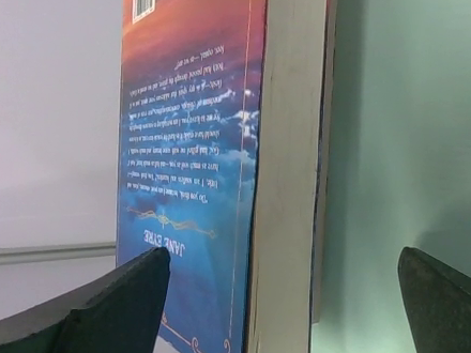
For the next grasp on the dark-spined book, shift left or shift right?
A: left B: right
A

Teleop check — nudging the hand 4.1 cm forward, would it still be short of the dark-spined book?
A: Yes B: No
A

